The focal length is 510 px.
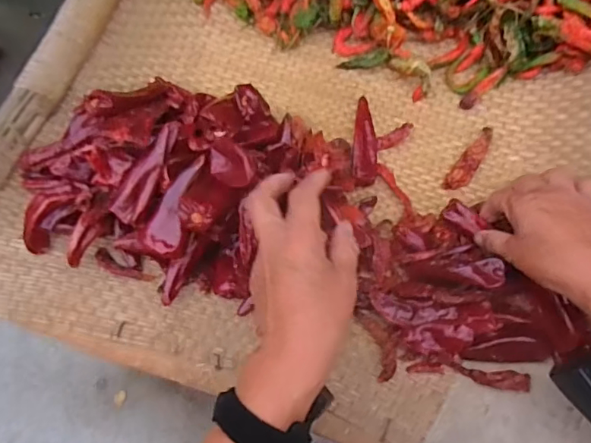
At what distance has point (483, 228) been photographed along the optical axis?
49.8 centimetres

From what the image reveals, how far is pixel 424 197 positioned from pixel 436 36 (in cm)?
18.6

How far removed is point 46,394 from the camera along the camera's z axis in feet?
3.80

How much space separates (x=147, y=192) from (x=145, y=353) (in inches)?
5.46

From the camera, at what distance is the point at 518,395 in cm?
44.2

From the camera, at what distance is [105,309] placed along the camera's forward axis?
45.3 cm

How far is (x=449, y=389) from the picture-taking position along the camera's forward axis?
44.9 cm

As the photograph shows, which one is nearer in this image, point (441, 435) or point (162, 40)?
point (441, 435)

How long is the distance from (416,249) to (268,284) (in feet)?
0.63

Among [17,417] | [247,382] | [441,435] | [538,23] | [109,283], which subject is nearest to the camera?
[247,382]

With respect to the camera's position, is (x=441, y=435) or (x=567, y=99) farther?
(x=567, y=99)

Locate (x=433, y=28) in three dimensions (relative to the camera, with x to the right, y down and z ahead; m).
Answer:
(0.153, -0.215, 0.570)

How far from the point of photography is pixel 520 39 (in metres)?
0.53

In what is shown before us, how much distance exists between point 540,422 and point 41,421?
42.90 inches

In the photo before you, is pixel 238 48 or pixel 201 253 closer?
pixel 201 253

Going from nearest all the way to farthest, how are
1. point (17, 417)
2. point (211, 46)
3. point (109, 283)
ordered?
point (109, 283), point (211, 46), point (17, 417)

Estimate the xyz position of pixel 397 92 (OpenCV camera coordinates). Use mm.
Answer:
(114, -143, 571)

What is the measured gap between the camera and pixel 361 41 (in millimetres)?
573

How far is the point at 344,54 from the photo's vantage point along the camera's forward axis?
583mm

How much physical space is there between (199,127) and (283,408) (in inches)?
10.61

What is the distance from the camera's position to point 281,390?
1.045 ft

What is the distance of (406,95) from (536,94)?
13.9 centimetres

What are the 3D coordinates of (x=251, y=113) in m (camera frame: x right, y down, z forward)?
(-0.041, -0.102, 0.483)
